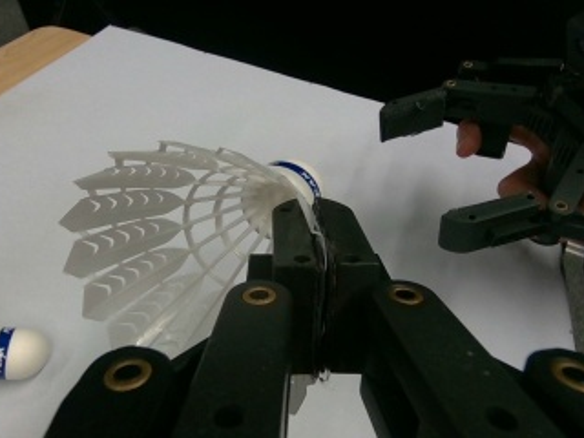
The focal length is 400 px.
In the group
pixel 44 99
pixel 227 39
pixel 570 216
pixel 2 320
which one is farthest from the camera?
pixel 227 39

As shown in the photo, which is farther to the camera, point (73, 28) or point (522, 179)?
point (73, 28)

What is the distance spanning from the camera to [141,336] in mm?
157

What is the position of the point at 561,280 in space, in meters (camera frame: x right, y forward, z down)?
(0.201, 0.304, 0.046)

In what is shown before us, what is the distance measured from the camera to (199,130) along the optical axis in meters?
0.35

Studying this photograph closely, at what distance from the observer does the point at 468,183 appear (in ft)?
1.18

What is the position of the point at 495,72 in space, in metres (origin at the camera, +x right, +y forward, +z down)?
(0.121, 0.241, -0.088)

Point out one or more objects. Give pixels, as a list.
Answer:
- shuttlecock [187,214]

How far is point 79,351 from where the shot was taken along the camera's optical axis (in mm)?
214

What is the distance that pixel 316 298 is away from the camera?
80mm

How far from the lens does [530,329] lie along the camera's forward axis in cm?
27.1

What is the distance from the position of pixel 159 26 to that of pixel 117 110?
1.06 m

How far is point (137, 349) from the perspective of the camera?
0.06 meters

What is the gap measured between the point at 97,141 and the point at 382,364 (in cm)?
32.6

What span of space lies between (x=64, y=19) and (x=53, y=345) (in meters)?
1.39

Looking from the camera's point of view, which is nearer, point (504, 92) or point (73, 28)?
point (504, 92)

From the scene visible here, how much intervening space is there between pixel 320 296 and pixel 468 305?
23.0 cm

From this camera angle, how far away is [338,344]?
81 millimetres
